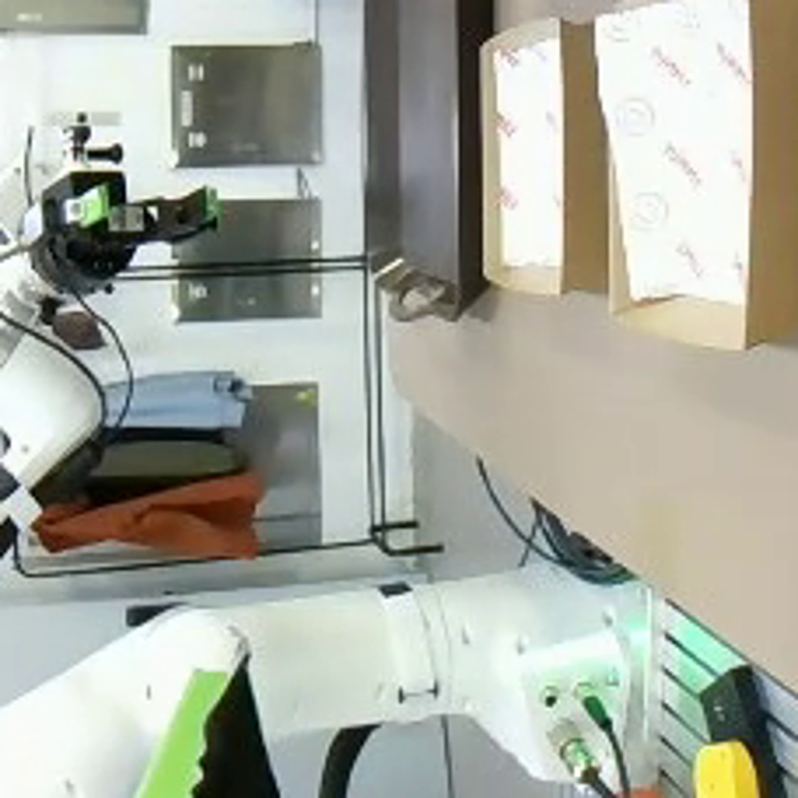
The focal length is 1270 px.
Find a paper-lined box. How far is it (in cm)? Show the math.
Pixel: (540, 71)
Endpoints: (542, 22), (547, 292)
Size in the image = sqrt((547 - 542)^2 + (292 - 22)^2) = 270 px
True size ≈ 14.6 cm
Distance from the camera = focal length * true size / size in the image = 1270 * 14.6 / 270 = 68.7 cm
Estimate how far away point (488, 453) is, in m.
0.871
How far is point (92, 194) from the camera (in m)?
0.959
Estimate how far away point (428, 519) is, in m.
4.359
